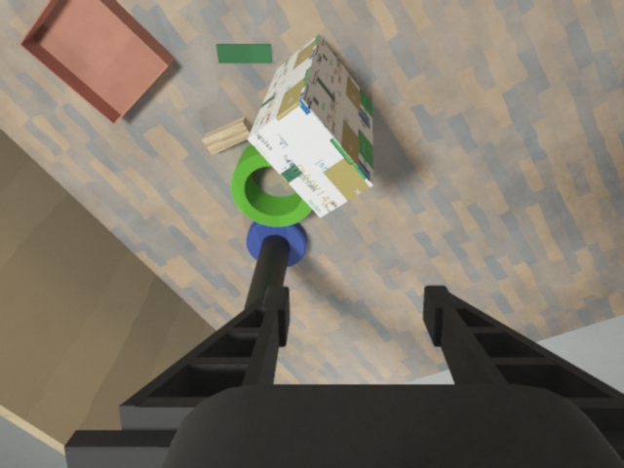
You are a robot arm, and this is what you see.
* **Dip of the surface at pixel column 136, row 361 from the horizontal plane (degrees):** 90
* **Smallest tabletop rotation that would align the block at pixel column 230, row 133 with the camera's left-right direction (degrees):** 26
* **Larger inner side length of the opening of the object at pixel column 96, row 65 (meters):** 0.129
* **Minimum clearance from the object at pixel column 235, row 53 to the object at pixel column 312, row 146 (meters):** 0.008
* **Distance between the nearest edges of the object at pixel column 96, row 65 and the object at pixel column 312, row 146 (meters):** 0.123
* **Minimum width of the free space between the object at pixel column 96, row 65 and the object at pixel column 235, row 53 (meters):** 0.052
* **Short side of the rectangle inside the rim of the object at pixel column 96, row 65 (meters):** 0.110
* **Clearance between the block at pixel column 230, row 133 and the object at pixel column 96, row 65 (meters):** 0.088
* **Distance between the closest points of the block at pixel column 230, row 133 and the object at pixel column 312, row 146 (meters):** 0.075
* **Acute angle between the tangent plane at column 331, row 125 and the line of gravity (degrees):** 0
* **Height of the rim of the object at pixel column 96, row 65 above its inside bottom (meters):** 0.026
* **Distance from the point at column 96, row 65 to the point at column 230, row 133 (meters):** 0.180
